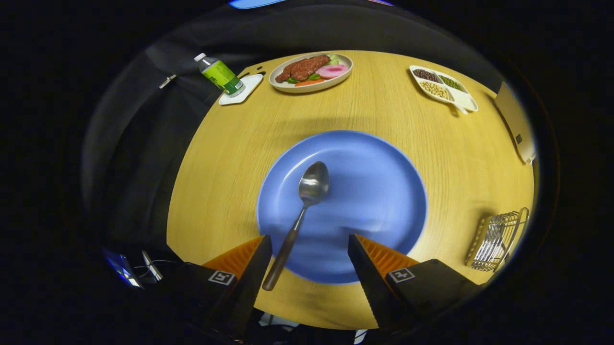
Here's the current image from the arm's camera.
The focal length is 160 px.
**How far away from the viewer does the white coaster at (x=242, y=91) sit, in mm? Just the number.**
357

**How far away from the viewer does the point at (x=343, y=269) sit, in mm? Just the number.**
149

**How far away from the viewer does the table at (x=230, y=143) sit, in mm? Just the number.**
286

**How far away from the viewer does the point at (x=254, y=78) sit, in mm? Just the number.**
368

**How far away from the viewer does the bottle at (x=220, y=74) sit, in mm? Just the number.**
266

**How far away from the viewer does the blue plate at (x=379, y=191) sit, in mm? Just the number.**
173

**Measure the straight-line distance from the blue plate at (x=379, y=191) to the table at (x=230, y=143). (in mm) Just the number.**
288

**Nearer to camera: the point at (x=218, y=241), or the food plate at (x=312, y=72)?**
point at (x=218, y=241)

